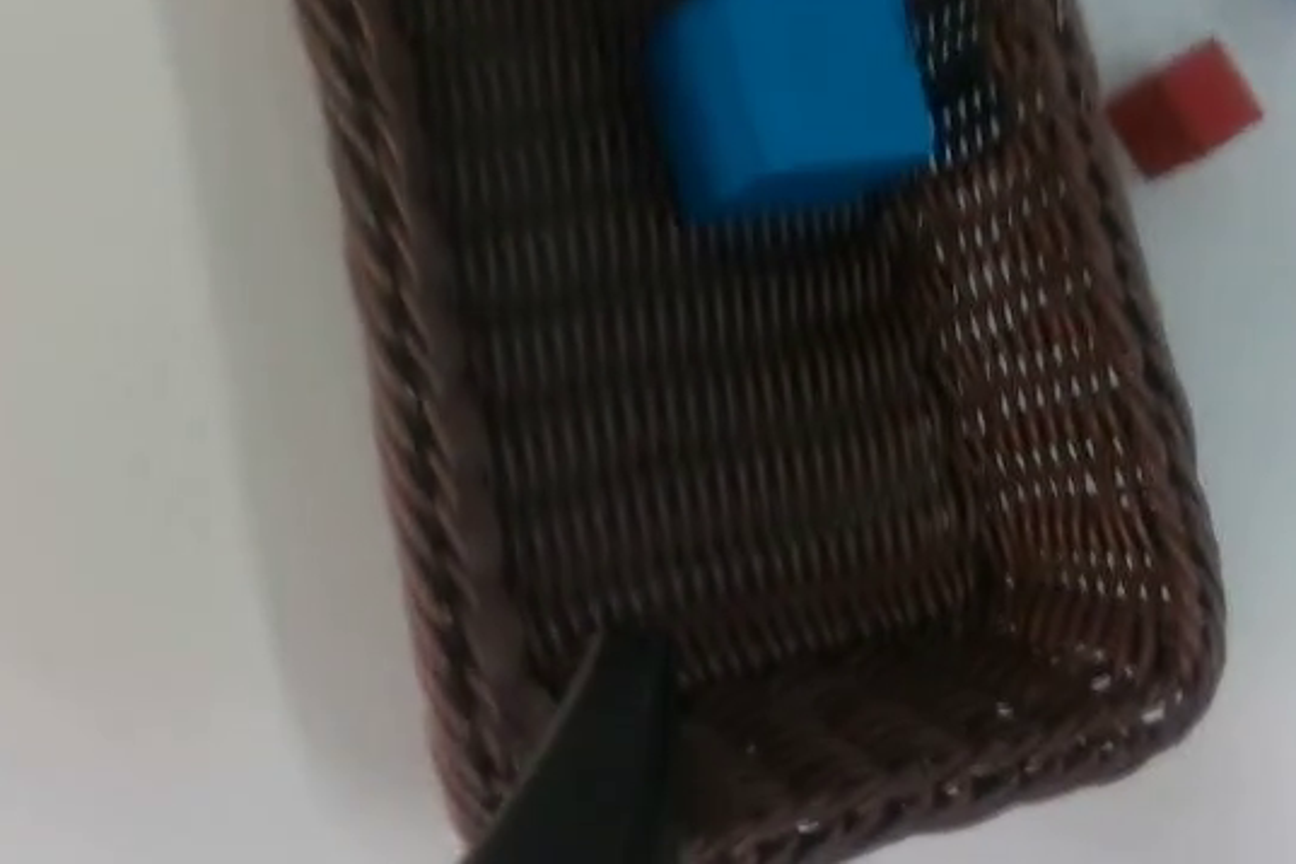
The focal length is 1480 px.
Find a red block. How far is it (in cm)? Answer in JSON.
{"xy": [1195, 104], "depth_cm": 44.1}
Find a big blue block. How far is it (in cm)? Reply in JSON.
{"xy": [792, 104], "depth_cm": 35.5}
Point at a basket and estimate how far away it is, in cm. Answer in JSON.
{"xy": [862, 452], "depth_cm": 40.3}
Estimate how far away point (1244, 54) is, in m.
0.49
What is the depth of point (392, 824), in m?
0.36
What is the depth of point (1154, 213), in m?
0.46
